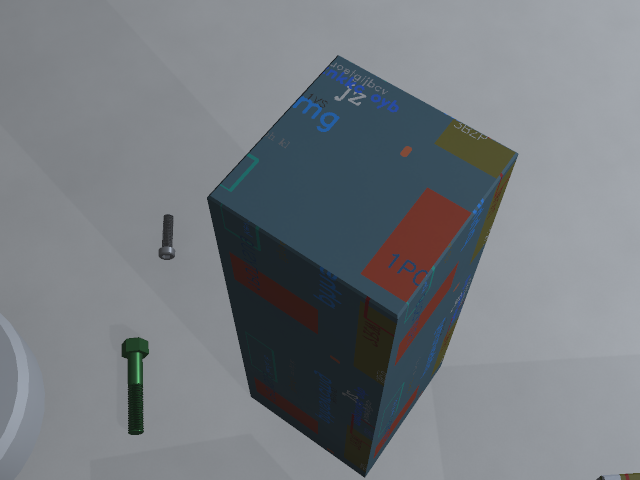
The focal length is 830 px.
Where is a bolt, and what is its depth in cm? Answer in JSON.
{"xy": [135, 381], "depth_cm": 42.8}
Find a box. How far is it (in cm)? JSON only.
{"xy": [354, 254], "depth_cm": 25.1}
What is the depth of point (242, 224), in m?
0.261
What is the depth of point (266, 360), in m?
0.362
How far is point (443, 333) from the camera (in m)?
0.367
